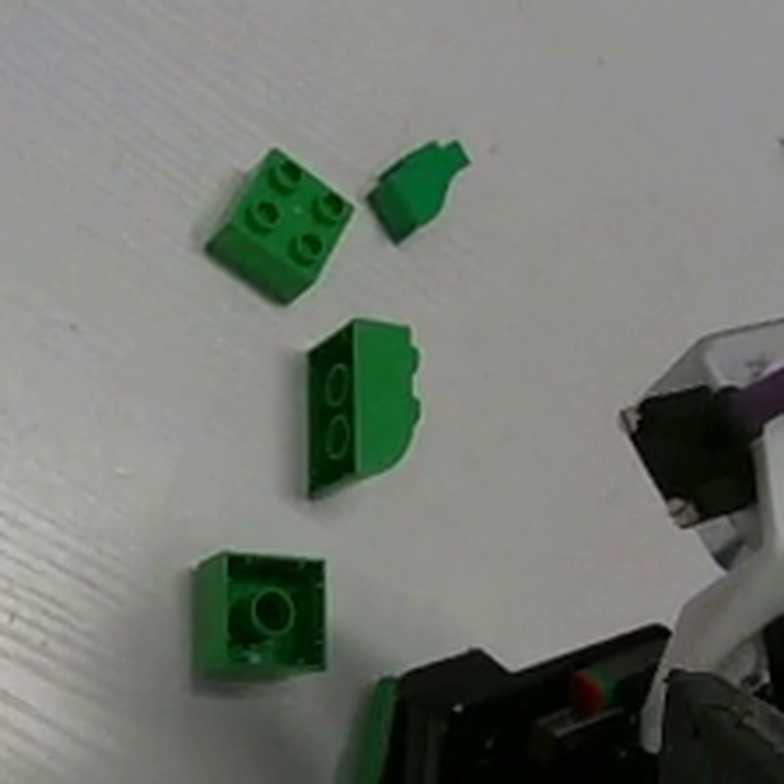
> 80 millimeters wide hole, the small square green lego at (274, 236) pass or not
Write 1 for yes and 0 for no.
1
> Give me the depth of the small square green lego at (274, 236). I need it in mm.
about 407 millimeters
